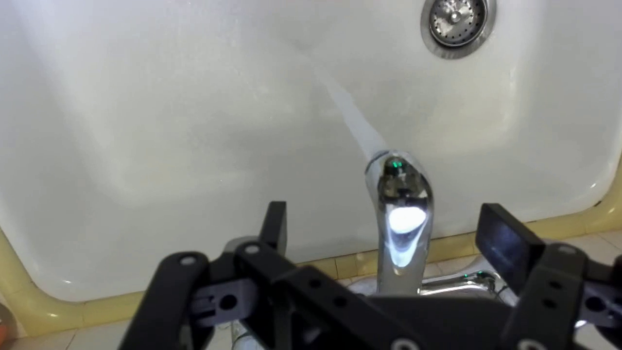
Q: depth from camera for the surface at x=406, y=227
A: 17.1 centimeters
Q: Depth to the surface at x=597, y=165, please.
A: 46.6 centimeters
Q: Quick one: depth of the surface at x=176, y=113?
A: 50.5 centimeters
Q: How much more remote from the camera is the surface at x=564, y=54 than the surface at x=412, y=286?
A: 27.7 centimeters
Q: Report the depth value at the surface at x=579, y=237.
A: 46.4 centimeters
Q: How far from the camera would you say the surface at x=385, y=57 is?
A: 51.2 centimeters
Q: What's the 3D distance the surface at x=597, y=165 to the surface at x=412, y=286?
A: 41.7 centimeters
Q: I'd like to know the distance between the surface at x=406, y=227 and the surface at x=385, y=57.
A: 39.7 centimeters
